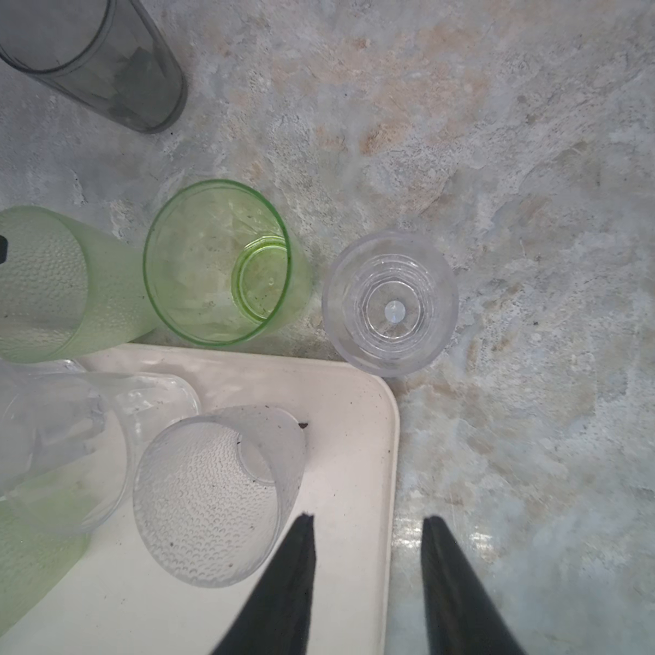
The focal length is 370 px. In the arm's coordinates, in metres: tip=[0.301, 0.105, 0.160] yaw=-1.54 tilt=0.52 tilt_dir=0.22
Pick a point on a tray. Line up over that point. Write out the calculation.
Tray: at (337, 453)
Spot straight below the gripper: (389, 419)
Offset right in the picture ≈ -0.034 m
Offset up in the picture ≈ -0.023 m
Picture right, in the arm's axes = (cos(yaw), sin(yaw)) = (cos(-1.54), sin(-1.54)) = (0.031, -1.000)
Picture up, in the arm's axes = (-sin(yaw), cos(yaw)) = (1.000, 0.031)
Move = offset right × picture right + offset up × picture up = -0.034 × (0.031, -1.000) + (-0.023) × (1.000, 0.031) = (-0.024, 0.033) m
Goal = tip + move = (0.301, 0.105) + (-0.024, 0.033) = (0.277, 0.138) m
Distance to move = √((-0.024)² + 0.033²) = 0.041 m
Lined up to begin with (within 0.02 m)? 0.041 ≥ 0.02, so no
